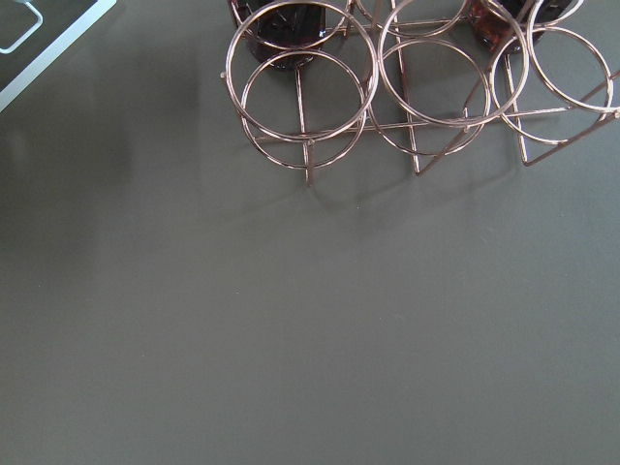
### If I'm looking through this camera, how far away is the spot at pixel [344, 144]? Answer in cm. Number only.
37.5

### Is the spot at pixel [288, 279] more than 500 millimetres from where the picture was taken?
No

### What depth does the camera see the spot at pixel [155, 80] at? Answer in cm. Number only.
38.0

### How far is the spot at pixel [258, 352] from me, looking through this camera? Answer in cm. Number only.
35.4

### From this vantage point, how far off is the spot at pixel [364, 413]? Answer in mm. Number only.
349

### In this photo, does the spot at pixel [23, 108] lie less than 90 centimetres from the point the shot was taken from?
Yes

